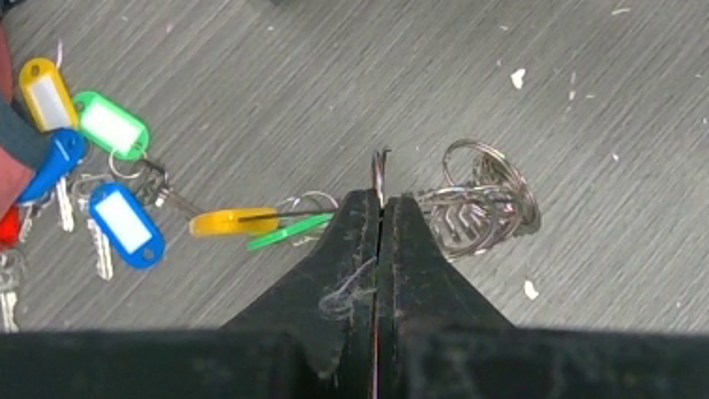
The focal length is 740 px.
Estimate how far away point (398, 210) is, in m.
0.13
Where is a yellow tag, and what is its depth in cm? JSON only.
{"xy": [44, 92], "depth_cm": 37.7}
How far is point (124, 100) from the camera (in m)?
0.38
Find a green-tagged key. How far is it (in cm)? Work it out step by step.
Pixel: (115, 130)
Edge pixels: (74, 102), (146, 150)
Size in the image = sqrt((146 - 74)**2 + (150 - 102)**2) = 87 px
Actual size ~ 4.7 cm
Distance = focal length * actual size / size in the image = 740 * 4.7 / 87 = 40.0 cm
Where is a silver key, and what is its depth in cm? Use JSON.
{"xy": [2, 270], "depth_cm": 36.7}
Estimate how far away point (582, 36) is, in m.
0.38
